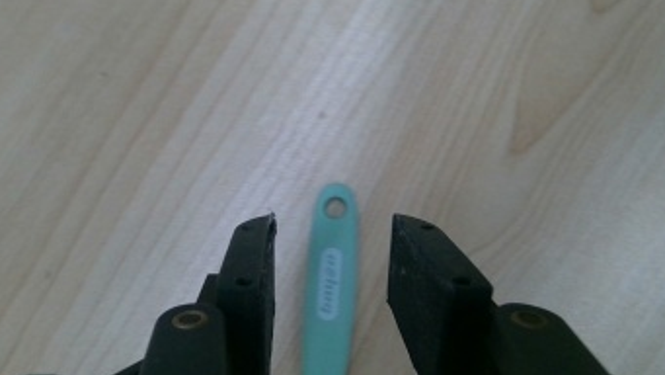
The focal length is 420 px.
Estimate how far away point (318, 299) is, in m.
0.153
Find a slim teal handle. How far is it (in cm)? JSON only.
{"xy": [328, 323], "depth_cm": 15.2}
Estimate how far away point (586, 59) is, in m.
0.147
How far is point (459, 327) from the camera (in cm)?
7.5
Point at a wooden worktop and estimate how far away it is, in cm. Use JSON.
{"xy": [69, 118], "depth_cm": 16.5}
